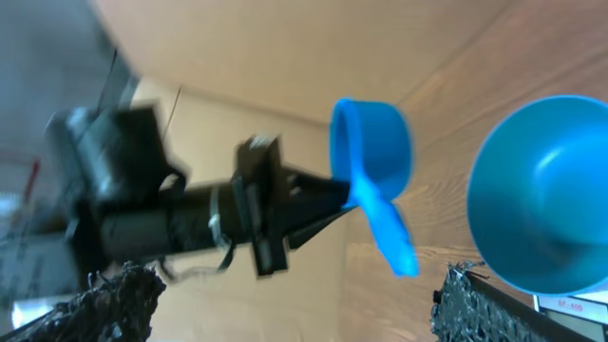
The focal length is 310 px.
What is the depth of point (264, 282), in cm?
92.8
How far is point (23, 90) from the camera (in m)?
2.410
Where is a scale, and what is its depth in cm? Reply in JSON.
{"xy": [579, 312], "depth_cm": 28.2}
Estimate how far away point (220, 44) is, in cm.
69.2
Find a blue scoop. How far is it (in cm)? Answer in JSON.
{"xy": [370, 142], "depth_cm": 20.7}
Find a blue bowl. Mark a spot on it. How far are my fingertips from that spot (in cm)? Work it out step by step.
Where the fingertips would meet: at (300, 282), depth ≈ 9.5 cm
Blue bowl: at (537, 193), depth ≈ 32.6 cm
Forward = object depth − fingertip depth = 32.6 − 9.5 = 23.1 cm
Right of the fingertips ≈ 25.2 cm
Down from the fingertips ≈ -0.9 cm
Total distance = √(forward² + right² + down²) = √(23.1² + 25.2² + (-0.9)²) = 34.2 cm
